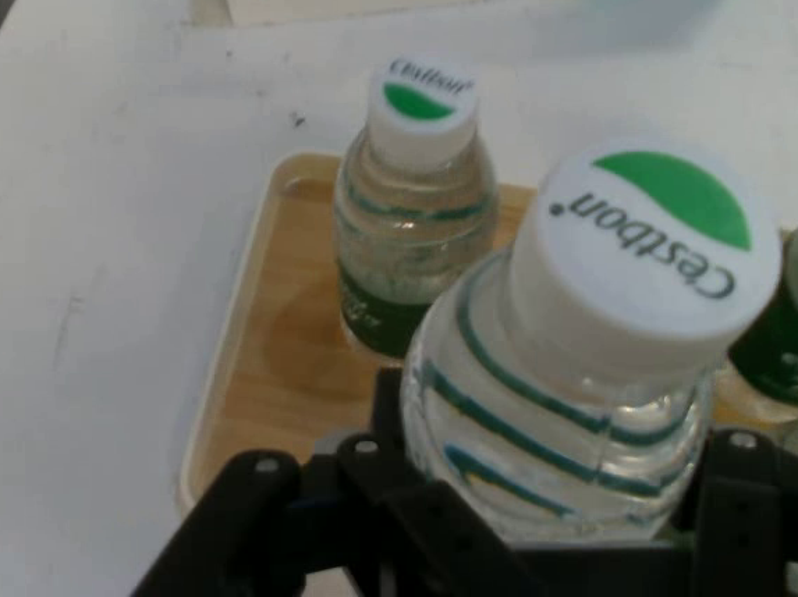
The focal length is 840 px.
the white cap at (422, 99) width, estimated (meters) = 0.030
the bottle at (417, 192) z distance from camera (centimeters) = 25.7
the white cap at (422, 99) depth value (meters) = 0.235
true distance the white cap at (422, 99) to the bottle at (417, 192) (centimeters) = 3.3
